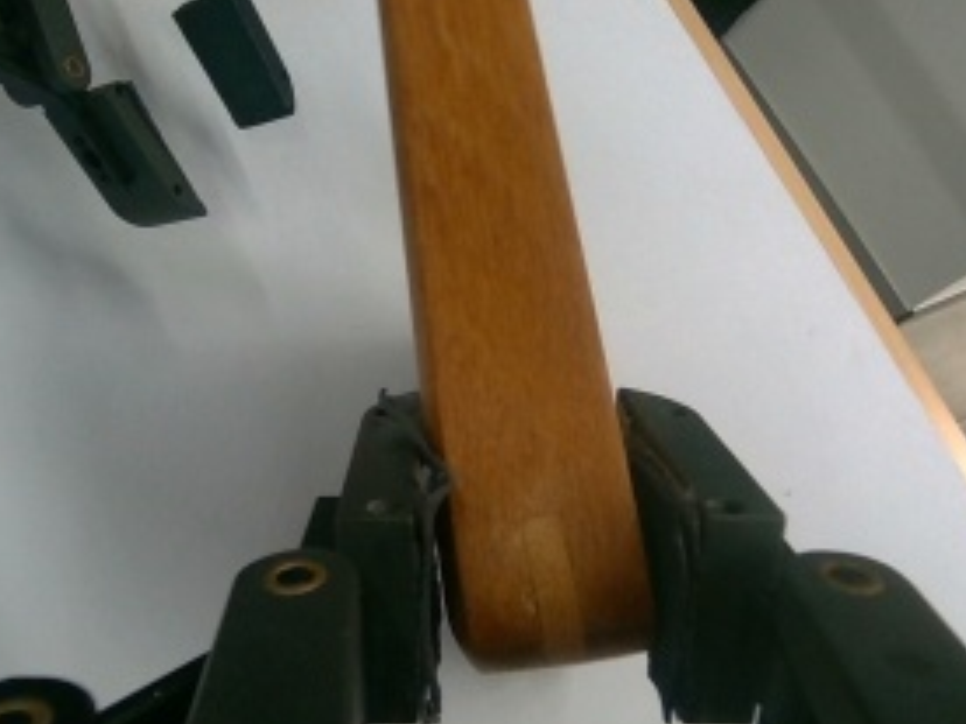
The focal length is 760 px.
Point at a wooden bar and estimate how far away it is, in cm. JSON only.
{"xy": [491, 288], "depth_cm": 9.4}
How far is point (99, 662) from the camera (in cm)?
18.8
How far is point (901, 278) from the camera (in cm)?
154.8
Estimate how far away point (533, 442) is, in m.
0.089
